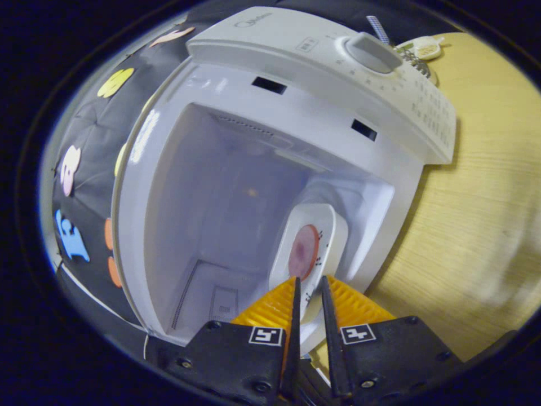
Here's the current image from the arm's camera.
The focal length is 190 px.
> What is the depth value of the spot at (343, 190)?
201 mm
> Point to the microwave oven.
(256, 186)
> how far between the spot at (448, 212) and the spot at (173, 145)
234 mm
